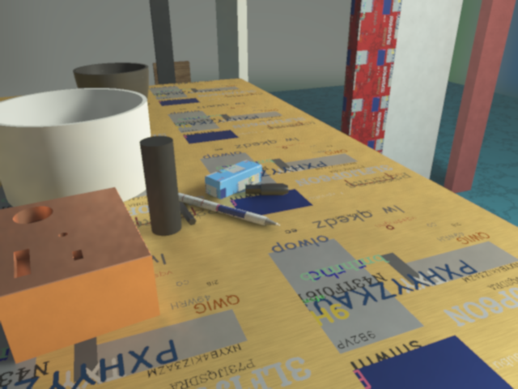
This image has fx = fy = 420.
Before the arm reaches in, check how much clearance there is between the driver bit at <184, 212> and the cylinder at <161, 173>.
about 0.2 in
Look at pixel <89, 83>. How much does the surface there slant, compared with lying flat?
about 85 deg
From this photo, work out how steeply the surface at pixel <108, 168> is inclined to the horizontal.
about 89 deg
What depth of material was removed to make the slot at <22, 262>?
about 0.3 in
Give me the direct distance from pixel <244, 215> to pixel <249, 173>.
about 3.2 in
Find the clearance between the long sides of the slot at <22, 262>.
about 0.4 in
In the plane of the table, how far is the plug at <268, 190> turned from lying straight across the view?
about 1 deg
